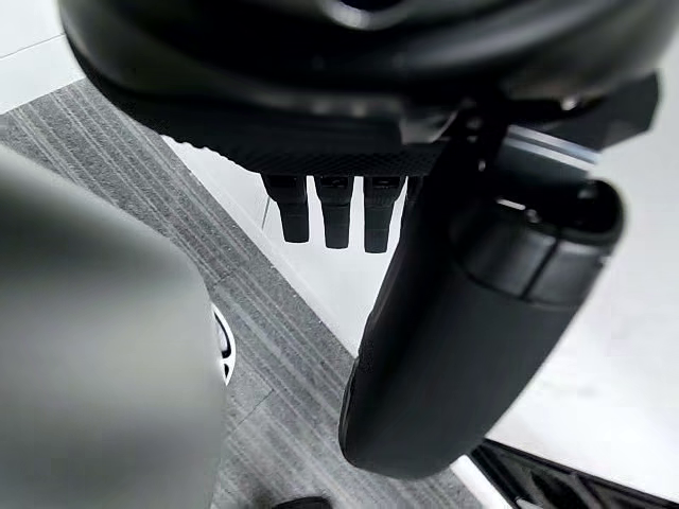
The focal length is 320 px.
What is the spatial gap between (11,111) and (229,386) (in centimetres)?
59.4

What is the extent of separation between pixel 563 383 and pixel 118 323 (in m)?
0.28

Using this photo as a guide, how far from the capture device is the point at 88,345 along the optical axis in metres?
0.12

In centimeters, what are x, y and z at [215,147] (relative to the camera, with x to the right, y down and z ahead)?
(-2.7, -2.4, 6.1)

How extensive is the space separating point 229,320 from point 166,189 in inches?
10.90

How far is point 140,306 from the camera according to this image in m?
0.15

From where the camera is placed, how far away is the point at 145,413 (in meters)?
0.13

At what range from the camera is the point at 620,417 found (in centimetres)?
21.0

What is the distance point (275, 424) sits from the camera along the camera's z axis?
572 mm

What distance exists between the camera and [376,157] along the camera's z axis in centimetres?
6.7

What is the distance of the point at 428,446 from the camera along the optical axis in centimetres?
6.4

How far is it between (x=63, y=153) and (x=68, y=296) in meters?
0.64

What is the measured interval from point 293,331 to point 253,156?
574 millimetres

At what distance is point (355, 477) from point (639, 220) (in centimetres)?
62.6

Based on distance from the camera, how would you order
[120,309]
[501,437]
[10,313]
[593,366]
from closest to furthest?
[10,313], [120,309], [593,366], [501,437]

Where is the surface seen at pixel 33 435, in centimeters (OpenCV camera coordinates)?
(-9.6, 4.9, 9.2)

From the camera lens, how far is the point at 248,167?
0.241 feet

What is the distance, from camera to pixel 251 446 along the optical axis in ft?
1.82

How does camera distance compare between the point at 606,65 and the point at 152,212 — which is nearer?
the point at 606,65

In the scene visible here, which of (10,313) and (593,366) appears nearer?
(10,313)

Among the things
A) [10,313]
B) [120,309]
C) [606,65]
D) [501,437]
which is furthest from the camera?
[501,437]

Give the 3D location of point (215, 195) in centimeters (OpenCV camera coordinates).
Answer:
(-26.6, -14.3, 60.7)
